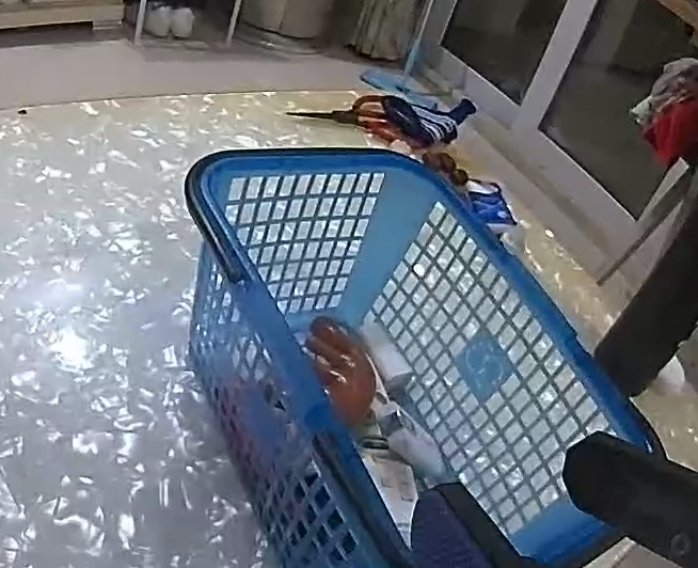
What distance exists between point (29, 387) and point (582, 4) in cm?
193.1

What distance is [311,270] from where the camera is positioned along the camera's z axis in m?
0.475

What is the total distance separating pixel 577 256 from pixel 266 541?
1.566 meters

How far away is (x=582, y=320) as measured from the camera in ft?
2.162

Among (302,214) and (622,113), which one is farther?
(622,113)

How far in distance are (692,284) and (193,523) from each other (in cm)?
44.8

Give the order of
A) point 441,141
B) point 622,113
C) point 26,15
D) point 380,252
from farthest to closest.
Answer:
point 622,113
point 26,15
point 441,141
point 380,252

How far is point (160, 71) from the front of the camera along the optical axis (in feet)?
5.478

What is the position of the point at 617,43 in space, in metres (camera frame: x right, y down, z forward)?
(0.854, -0.699, 1.784)

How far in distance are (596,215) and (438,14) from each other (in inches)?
34.29

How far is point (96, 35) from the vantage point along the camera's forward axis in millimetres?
1712

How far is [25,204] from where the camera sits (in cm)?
48.9

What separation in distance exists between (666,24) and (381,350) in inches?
66.88

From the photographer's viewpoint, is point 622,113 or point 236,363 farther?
point 622,113

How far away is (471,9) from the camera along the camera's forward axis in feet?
7.249

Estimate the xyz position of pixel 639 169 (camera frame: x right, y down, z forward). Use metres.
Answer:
(0.890, -0.331, 1.814)

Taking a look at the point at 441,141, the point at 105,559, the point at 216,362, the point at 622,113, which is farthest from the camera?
the point at 622,113

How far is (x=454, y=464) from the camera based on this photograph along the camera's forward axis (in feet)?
1.453

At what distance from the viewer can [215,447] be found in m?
0.403

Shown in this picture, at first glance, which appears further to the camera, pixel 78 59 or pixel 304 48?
pixel 304 48

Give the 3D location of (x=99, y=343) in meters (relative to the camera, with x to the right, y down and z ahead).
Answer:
(-0.169, 0.041, 0.424)

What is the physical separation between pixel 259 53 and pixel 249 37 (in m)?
0.103

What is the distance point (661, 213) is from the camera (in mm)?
1079
